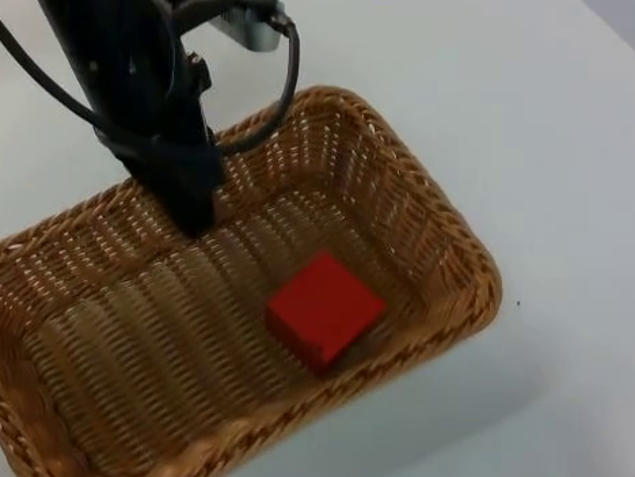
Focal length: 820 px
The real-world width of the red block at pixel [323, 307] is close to 5.9 cm.
